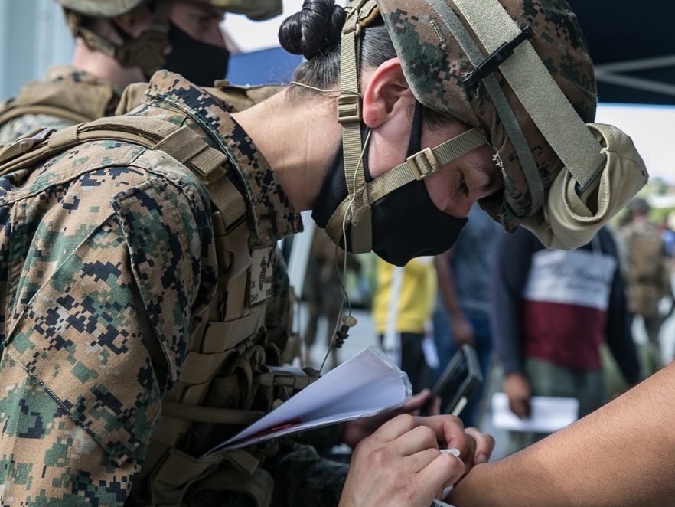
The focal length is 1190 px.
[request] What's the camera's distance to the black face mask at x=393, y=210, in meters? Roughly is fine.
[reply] The black face mask at x=393, y=210 sits about 0.99 meters away.
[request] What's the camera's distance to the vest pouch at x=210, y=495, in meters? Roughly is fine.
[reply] The vest pouch at x=210, y=495 sits about 1.01 meters away.
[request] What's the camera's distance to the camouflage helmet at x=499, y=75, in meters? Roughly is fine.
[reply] The camouflage helmet at x=499, y=75 sits about 0.94 meters away.
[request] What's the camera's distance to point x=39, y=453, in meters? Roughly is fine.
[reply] Point x=39, y=453 sits about 0.78 meters away.
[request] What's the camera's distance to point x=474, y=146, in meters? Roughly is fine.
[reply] Point x=474, y=146 sits about 0.97 meters away.
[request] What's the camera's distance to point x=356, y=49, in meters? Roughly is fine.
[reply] Point x=356, y=49 sits about 0.97 meters away.
